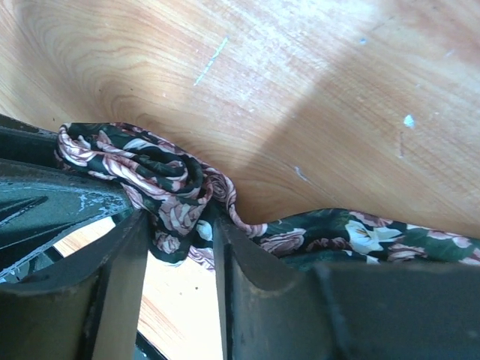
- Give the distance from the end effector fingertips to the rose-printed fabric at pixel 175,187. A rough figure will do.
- Estimated at 3 cm.
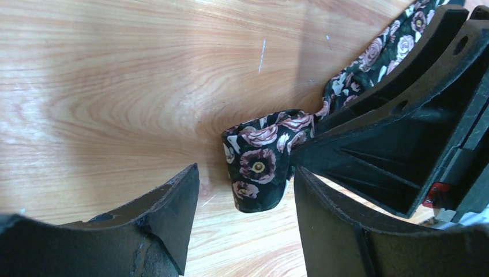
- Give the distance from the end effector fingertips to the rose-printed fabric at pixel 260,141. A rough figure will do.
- Estimated at 2 cm.
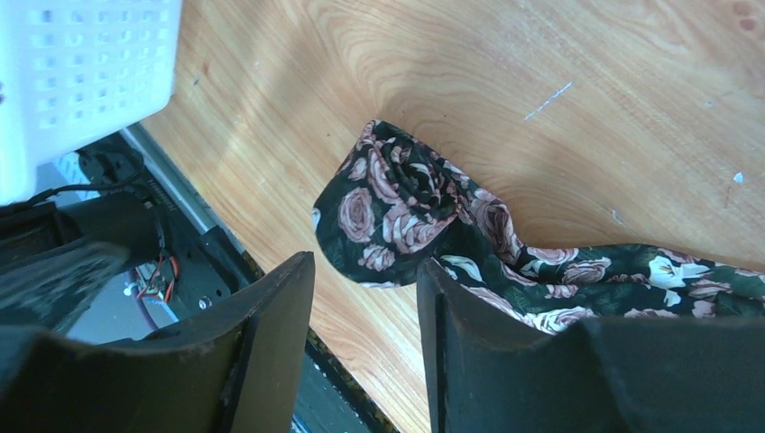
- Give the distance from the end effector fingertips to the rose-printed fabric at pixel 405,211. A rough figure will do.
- Estimated at 3 cm.
